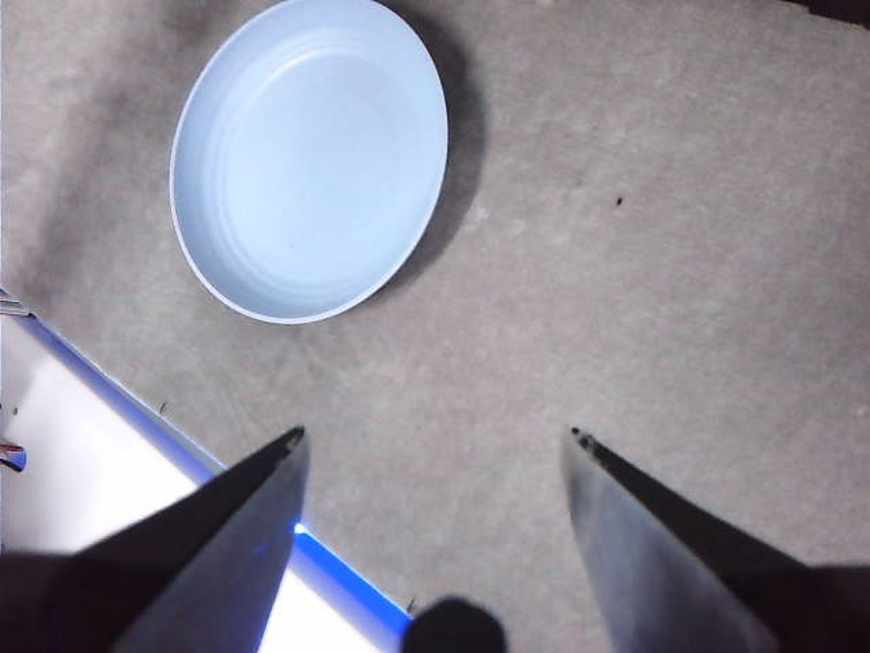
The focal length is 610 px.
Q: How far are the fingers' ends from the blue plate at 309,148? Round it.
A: Approximately 31 cm.
